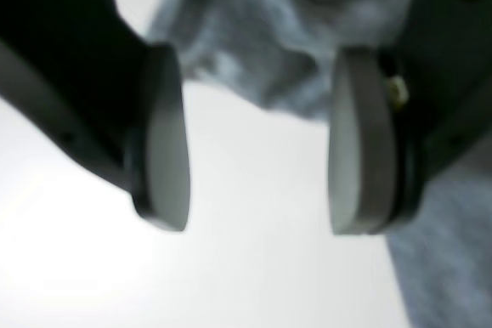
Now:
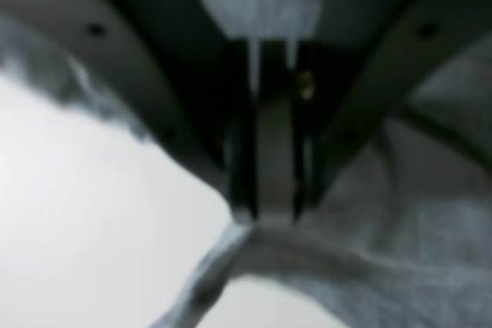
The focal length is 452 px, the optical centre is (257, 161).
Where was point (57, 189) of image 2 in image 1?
[248, 197]
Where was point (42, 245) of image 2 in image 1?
[243, 255]
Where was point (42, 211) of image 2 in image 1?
[237, 220]
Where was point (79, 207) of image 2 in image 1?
[273, 212]
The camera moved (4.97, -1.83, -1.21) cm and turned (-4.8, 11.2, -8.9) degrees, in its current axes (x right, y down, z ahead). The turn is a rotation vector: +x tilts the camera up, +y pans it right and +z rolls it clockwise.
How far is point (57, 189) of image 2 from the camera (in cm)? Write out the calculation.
Same point in image 1: (248, 197)
Lens distortion: small
With the camera's turn undone = (248, 197) rotated by (4.8, -11.2, 8.9) degrees = (156, 151)
Shift in x = 156 - 57 = 99 px
Pixels from centre = 156 - 257 = -101 px
Depth = (focal length × move right - pixels from centre × move ahead) / shift = (452 × 4.97 - (-101) × (-1.21)) / 99 = (2246.44 - 122.21) / 99 = 2124.23 / 99 = 21.5 cm
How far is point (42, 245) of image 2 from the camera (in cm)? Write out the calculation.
Same point in image 1: (243, 255)
Lens distortion: small
With the camera's turn undone = (243, 255) rotated by (4.8, -11.2, 8.9) degrees = (142, 208)
Shift in x = 142 - 42 = 100 px
Pixels from centre = 142 - 257 = -115 px
Depth = (focal length × move right - pixels from centre × move ahead) / shift = (452 × 4.97 - (-115) × (-1.21)) / 100 = (2246.44 - 139.15) / 100 = 2107.29 / 100 = 21.1 cm
